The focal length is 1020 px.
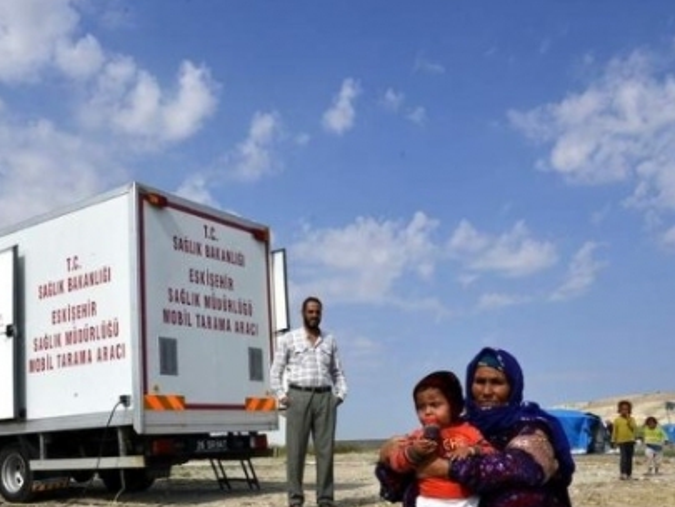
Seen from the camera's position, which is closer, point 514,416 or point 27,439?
point 514,416

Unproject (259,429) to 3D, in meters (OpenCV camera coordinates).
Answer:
(-0.86, 1.93, 11.20)

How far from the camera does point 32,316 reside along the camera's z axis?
10873 millimetres

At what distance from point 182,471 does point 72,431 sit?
837 cm

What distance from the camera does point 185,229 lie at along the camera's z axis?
10587mm

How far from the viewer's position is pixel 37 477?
10.8 meters

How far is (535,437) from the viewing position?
2.89 m

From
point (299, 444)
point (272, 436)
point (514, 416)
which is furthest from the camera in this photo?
point (272, 436)

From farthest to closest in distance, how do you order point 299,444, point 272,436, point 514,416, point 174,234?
point 272,436 > point 174,234 > point 299,444 > point 514,416

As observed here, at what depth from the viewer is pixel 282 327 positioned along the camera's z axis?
11662mm

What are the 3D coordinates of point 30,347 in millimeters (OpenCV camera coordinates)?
(-3277, 1006, 10827)

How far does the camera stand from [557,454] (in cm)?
295

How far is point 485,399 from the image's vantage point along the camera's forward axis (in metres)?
3.00

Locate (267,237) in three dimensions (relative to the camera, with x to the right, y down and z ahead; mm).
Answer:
(-800, -181, 11627)

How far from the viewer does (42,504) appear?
35.3ft

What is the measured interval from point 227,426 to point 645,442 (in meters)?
7.98

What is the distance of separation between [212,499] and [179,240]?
2.76 m

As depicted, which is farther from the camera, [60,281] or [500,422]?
[60,281]

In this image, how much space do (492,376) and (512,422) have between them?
14 centimetres

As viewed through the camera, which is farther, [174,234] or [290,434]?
[174,234]

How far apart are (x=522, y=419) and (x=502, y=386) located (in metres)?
0.11

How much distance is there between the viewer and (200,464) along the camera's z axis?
2234cm

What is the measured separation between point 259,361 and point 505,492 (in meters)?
8.60
